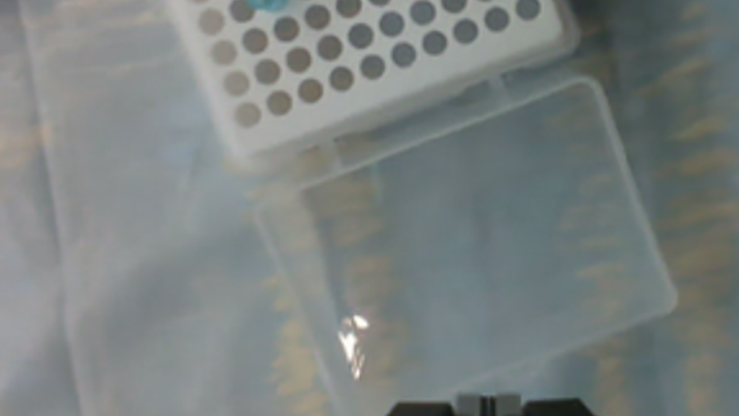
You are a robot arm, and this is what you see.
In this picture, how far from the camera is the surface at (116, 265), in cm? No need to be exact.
around 44 cm
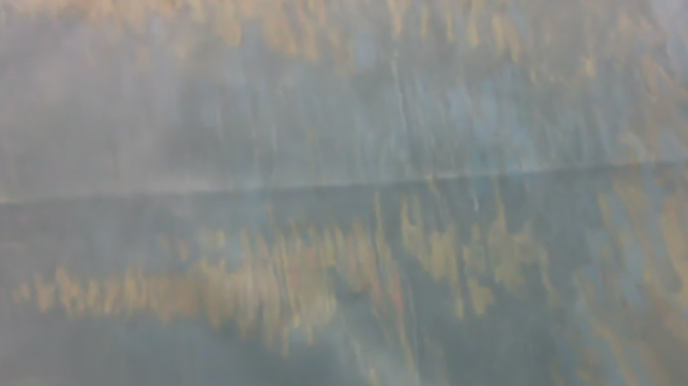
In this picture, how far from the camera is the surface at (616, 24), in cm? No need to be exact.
around 37 cm
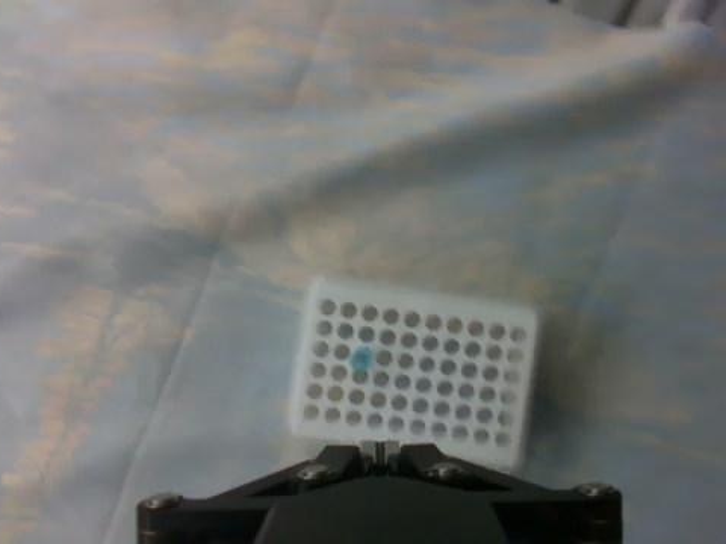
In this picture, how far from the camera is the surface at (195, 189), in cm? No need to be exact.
around 39 cm
